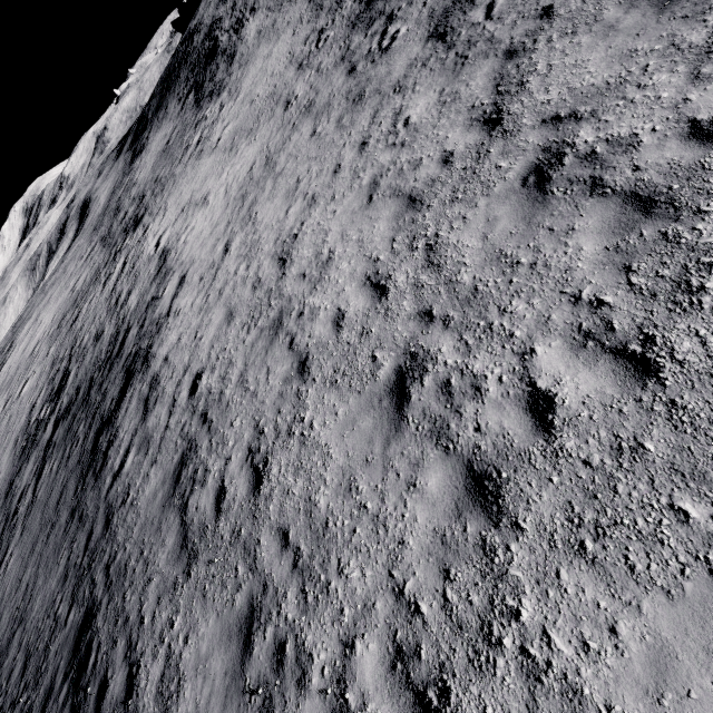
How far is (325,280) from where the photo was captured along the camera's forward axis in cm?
807

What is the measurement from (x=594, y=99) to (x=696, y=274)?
3.89m

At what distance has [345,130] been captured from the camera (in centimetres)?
1144

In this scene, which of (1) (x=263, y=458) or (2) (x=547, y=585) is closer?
(2) (x=547, y=585)

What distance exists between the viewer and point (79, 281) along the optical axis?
102 ft

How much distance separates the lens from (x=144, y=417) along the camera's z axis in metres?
10.6

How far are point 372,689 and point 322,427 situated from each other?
3326 millimetres

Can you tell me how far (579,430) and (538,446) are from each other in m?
0.44

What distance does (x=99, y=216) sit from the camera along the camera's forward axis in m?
46.1

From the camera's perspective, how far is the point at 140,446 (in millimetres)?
9922

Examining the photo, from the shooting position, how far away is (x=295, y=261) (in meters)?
9.34

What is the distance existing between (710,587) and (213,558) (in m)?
6.52

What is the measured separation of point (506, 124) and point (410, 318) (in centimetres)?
439

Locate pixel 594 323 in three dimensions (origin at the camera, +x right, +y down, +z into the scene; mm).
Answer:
(2807, -388, 4207)

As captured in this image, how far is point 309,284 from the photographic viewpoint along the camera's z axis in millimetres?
8406

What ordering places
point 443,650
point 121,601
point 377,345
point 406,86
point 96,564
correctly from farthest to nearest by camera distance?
point 406,86 → point 96,564 → point 121,601 → point 377,345 → point 443,650

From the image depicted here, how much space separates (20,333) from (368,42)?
46.6 m

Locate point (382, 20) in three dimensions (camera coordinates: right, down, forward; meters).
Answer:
(1.04, -13.40, 14.22)

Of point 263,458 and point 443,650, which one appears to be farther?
point 263,458

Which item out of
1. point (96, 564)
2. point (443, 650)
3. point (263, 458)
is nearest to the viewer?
point (443, 650)

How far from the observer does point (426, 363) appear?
537 centimetres

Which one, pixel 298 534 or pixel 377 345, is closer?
pixel 298 534

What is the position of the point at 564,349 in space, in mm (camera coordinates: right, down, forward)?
(2491, -87, 4273)
